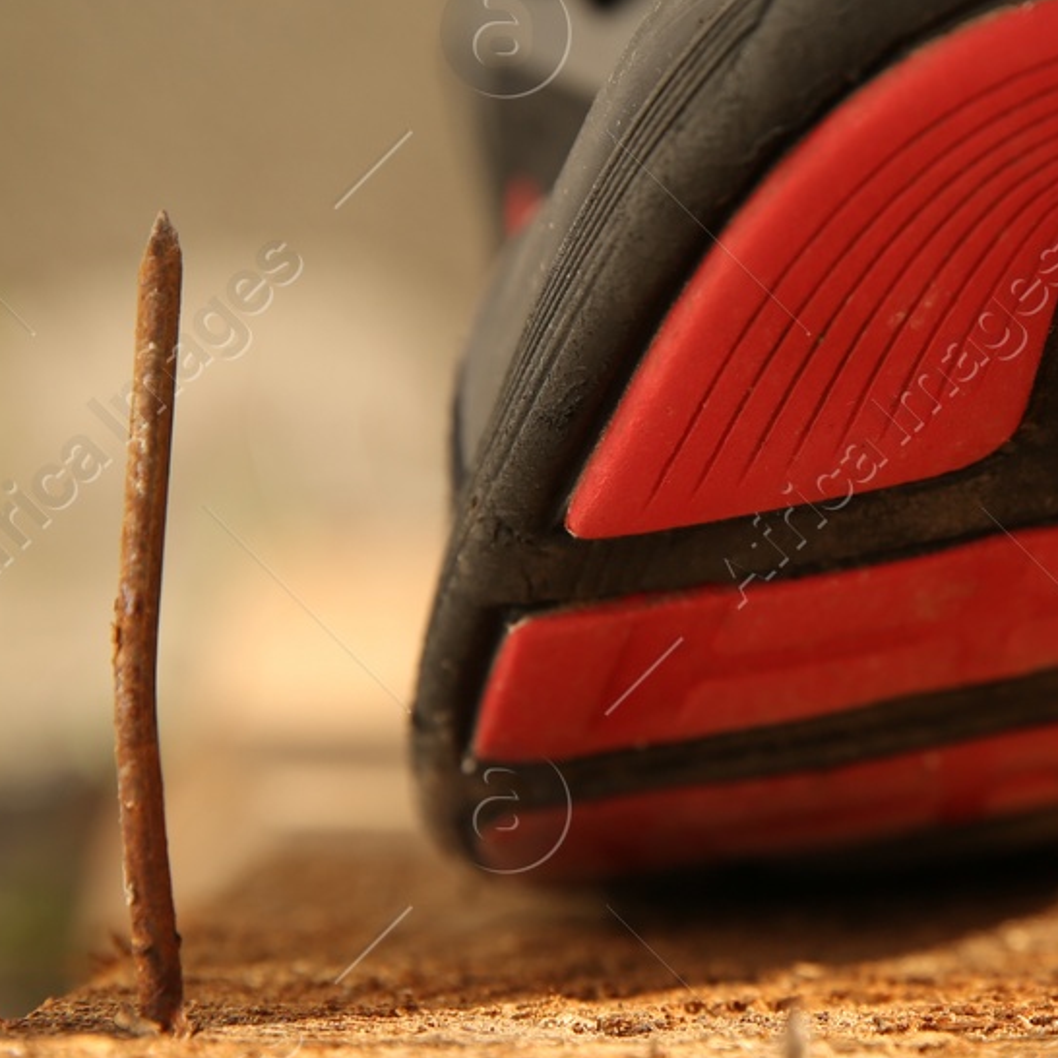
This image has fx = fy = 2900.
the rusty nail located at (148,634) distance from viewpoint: 21.0 cm
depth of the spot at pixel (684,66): 20.5 cm
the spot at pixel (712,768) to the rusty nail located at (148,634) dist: 4.9 cm
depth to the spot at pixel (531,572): 21.9 cm
